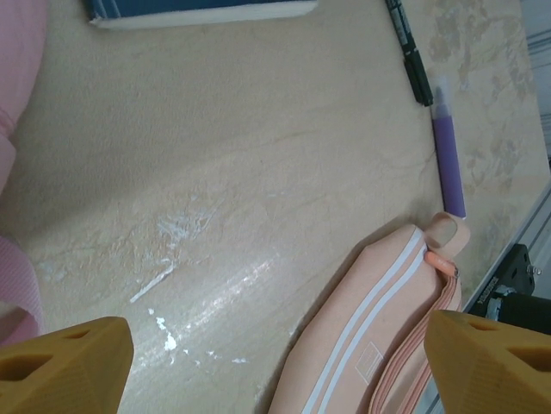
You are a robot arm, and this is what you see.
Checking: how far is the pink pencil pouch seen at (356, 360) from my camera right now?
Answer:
0.228 meters.
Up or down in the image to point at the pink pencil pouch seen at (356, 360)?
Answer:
Down.
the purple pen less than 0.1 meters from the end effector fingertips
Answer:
No.
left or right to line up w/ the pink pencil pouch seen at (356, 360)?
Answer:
Right.
